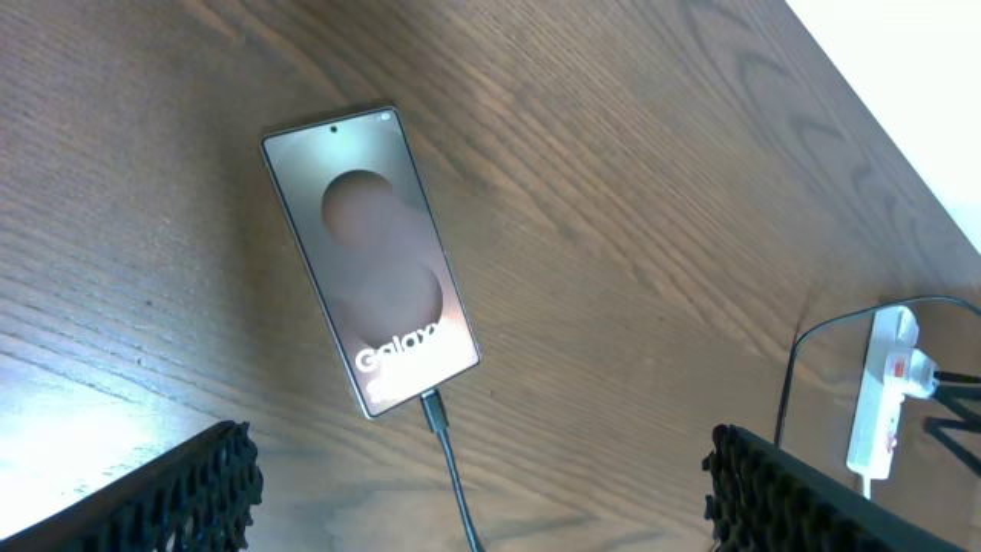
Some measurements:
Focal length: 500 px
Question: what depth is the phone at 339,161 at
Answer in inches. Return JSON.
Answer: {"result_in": 10.5}

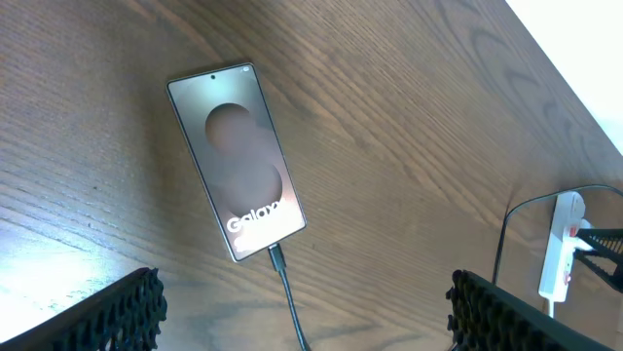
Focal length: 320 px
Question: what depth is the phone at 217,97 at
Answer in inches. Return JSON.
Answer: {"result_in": 10.5}

